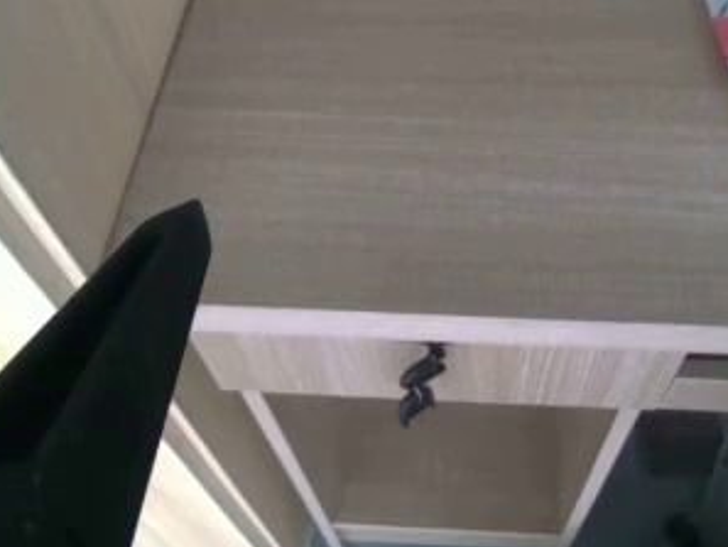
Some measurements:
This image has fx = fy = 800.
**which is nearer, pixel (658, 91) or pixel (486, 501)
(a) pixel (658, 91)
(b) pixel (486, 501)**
a

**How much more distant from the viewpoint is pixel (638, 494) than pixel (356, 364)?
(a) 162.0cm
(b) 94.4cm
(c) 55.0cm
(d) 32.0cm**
c

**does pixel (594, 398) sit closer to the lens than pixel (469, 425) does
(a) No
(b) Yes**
b

